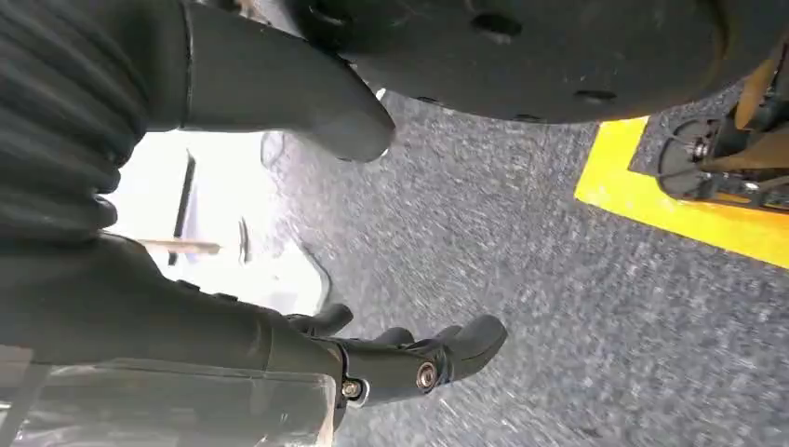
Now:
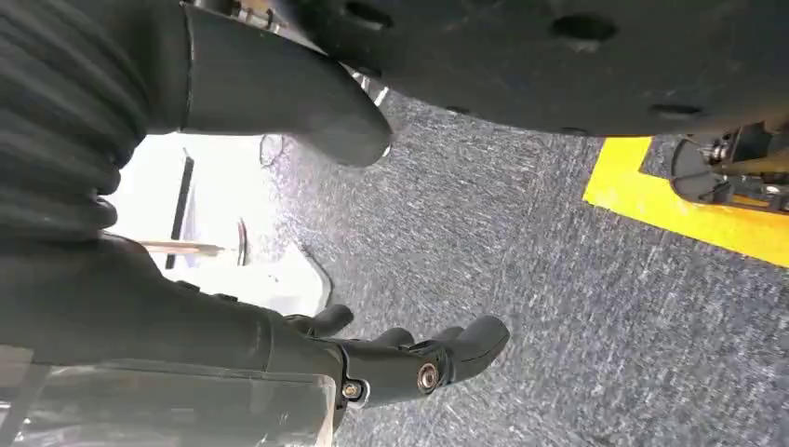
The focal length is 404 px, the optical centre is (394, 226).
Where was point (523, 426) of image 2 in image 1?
[515, 420]
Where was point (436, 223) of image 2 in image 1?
[433, 220]
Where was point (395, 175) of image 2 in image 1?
[393, 174]
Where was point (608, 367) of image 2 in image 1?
[598, 360]
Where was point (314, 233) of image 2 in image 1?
[313, 231]
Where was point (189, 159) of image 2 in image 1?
[191, 159]
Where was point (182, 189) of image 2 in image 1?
[184, 189]
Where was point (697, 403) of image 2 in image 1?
[681, 395]
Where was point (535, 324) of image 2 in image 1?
[527, 319]
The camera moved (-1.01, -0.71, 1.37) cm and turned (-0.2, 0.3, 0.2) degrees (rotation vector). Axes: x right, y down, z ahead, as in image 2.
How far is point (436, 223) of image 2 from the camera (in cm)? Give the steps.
Match in image 1: (433, 220)
Lens distortion: small
Corrected for the turn = (433, 220) rotated by (0.2, -0.3, -0.2) degrees = (431, 218)
Disparity in x = 431 - 436 = -5 px, too small to triangulate
Depth: about 80.1 cm
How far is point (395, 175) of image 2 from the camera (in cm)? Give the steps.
Match in image 1: (393, 174)
Lens distortion: small
Corrected for the turn = (393, 174) rotated by (0.2, -0.3, -0.2) degrees = (391, 173)
Disparity in x = 391 - 395 = -4 px, too small to triangulate
Depth: about 92.6 cm
